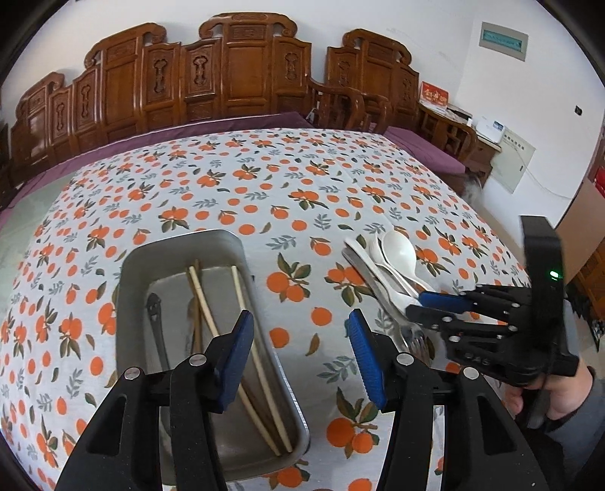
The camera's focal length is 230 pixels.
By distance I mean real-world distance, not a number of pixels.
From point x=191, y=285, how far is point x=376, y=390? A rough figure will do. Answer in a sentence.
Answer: The distance is about 21 cm.
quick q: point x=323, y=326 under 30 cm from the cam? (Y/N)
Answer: Y
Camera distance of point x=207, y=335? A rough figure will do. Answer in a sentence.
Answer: It's about 20 cm away.
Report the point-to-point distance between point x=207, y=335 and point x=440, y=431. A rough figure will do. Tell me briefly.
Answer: Best guess: 25 cm.
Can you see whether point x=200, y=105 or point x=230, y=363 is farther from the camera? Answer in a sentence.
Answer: Point x=200, y=105 sits farther back.
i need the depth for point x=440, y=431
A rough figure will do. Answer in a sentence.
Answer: It's 15 cm away.
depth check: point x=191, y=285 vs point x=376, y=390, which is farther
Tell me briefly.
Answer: point x=191, y=285
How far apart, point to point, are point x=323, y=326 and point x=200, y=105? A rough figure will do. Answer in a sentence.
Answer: It's about 124 cm.
